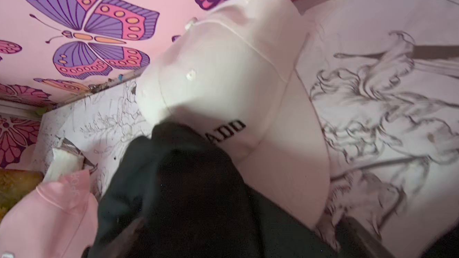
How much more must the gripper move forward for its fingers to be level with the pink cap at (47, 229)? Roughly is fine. I'd say 132 mm.
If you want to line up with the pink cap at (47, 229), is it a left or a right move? My answer: left.
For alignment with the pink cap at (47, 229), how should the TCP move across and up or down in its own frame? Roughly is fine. Go 251 mm left and 182 mm down.
